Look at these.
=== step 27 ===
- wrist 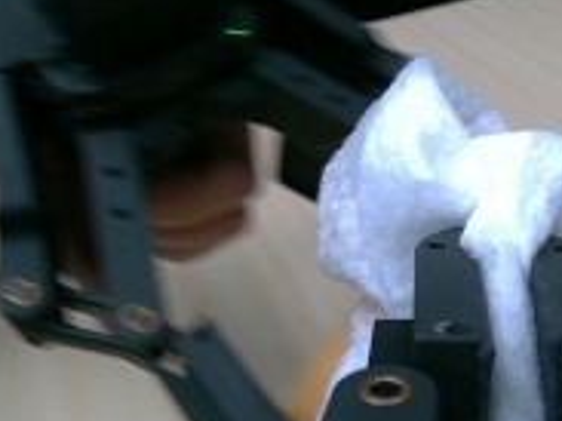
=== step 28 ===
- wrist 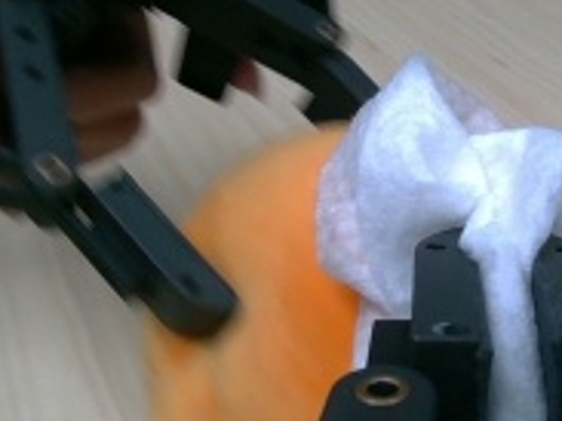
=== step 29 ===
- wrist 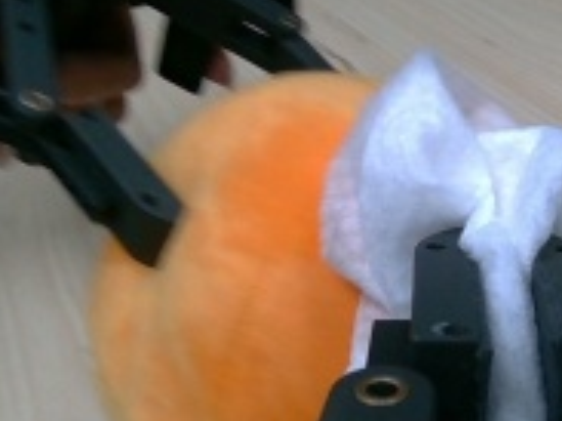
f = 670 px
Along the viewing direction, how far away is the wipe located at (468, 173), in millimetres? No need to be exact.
The wipe located at (468, 173) appears at a camera distance of 101 mm.

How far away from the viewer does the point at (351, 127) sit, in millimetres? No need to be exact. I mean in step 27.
The point at (351, 127) appears at a camera distance of 163 mm.

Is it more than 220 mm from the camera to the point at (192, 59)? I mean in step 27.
nope

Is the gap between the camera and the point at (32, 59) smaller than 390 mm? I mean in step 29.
yep

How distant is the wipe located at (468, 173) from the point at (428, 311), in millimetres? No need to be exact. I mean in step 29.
A string stretched from the point at (428, 311) to the wipe located at (468, 173) would measure 32 mm.

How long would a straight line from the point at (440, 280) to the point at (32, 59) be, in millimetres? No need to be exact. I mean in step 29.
The vector from the point at (440, 280) to the point at (32, 59) has a length of 133 mm.

